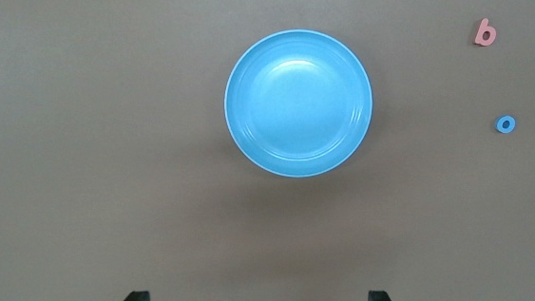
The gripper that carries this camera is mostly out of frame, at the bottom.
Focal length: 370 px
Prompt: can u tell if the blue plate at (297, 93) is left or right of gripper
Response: right

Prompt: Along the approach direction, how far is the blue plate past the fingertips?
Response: 355 millimeters

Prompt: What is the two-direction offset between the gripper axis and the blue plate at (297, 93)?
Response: right 30 millimeters, up 123 millimeters

